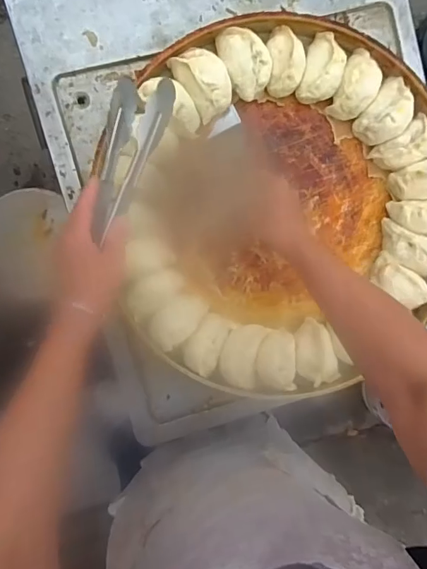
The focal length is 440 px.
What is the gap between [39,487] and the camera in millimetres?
379

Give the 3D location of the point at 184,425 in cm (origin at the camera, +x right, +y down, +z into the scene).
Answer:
(-4.7, 23.2, 72.7)

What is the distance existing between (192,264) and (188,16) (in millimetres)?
389

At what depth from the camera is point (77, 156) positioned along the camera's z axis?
27.17 inches

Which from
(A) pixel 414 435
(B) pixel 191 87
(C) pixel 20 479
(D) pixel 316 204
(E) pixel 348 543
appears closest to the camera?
(E) pixel 348 543

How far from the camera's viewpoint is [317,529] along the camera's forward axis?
32.0cm

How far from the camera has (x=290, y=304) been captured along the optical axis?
27.16 inches

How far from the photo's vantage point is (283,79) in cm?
63.5

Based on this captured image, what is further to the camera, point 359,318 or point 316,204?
point 316,204

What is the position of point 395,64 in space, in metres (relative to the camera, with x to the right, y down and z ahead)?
(0.272, -0.329, 0.648)

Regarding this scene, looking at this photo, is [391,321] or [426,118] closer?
[391,321]

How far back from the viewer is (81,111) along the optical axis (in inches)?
27.14

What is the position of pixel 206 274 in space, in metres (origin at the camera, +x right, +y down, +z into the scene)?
(-0.010, -0.016, 0.674)

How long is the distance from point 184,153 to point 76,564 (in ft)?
2.33

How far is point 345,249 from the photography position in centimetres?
69.3

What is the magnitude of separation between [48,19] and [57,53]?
52mm

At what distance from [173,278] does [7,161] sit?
1.01 m

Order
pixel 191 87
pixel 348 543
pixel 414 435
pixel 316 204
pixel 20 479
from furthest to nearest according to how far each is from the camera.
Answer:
pixel 316 204 > pixel 191 87 > pixel 414 435 > pixel 20 479 > pixel 348 543

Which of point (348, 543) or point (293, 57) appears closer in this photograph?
point (348, 543)

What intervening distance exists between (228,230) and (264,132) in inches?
6.28

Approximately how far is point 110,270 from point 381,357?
0.956 ft

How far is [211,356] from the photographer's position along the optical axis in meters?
0.65

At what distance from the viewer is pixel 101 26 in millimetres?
676
